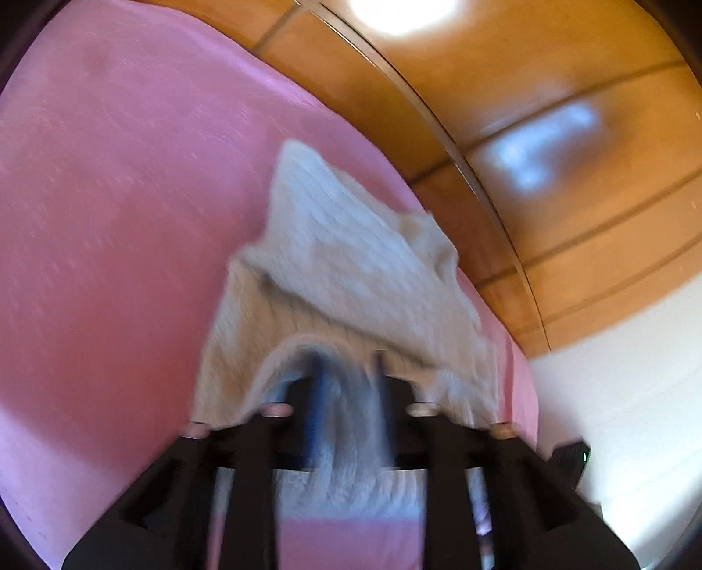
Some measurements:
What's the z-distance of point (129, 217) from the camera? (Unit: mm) 118 millimetres.
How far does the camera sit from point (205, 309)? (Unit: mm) 143 millimetres.
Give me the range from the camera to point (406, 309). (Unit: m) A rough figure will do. 0.27 metres.
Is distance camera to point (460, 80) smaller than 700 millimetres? Yes.
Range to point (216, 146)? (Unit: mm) 188 millimetres.
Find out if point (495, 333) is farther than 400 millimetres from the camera Yes.
